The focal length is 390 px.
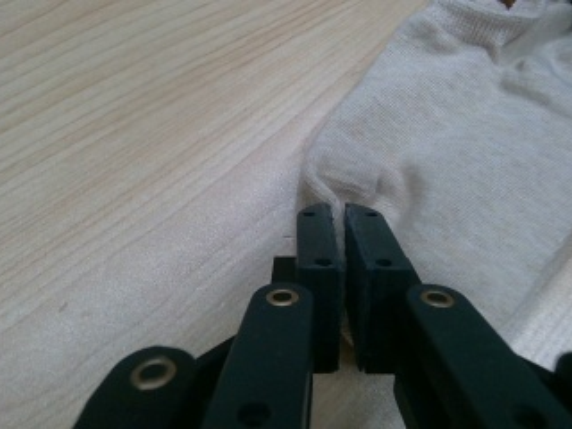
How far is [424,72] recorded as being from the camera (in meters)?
0.146

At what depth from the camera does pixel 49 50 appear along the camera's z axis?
156 millimetres

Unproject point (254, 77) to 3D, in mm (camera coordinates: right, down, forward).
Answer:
(-12, -54, 155)

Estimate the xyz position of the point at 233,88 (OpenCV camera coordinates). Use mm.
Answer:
(-20, -49, 152)

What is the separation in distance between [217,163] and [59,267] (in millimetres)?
58

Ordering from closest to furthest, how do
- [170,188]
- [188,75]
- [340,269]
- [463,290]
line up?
[340,269]
[463,290]
[170,188]
[188,75]

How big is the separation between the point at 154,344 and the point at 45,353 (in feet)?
0.093

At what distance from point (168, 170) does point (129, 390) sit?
0.090 m

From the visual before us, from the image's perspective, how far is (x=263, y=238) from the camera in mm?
123

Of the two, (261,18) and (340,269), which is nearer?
(340,269)

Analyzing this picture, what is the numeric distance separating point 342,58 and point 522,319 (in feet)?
0.389

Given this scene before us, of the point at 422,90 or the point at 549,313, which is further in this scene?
the point at 422,90

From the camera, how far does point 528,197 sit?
0.110 m

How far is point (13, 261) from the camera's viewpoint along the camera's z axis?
0.381 ft

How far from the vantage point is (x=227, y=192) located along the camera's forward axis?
0.427ft

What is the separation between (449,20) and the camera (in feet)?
0.520

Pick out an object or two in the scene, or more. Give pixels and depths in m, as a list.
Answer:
- sock (492,134): 0.128 m

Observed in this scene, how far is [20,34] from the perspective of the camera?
160mm
